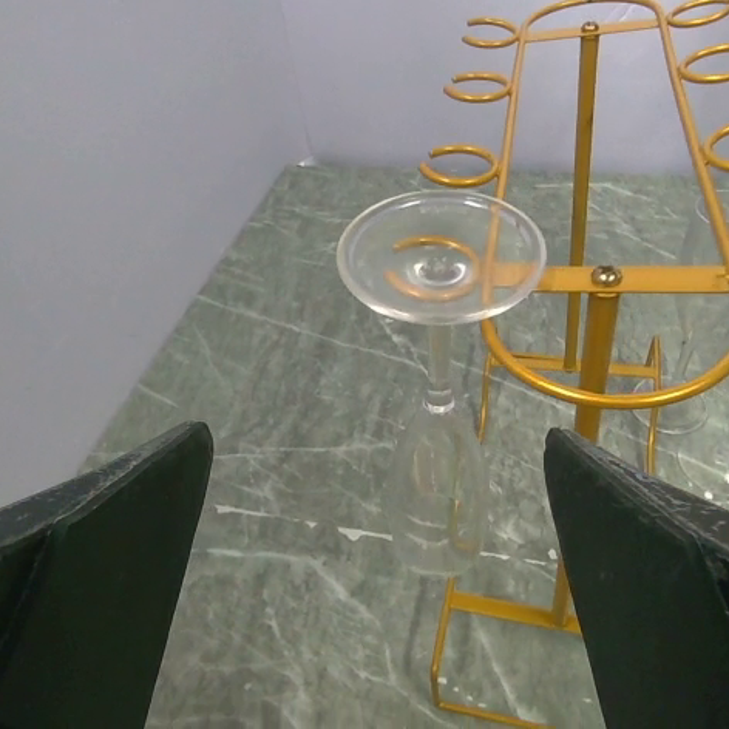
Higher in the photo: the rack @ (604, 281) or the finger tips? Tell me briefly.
In the photo, the rack @ (604, 281) appears higher than the finger tips.

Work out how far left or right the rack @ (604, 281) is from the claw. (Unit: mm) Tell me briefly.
Roughly 69 millimeters to the right.

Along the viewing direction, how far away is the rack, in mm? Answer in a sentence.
That's 192 millimeters.

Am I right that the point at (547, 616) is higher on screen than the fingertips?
No.

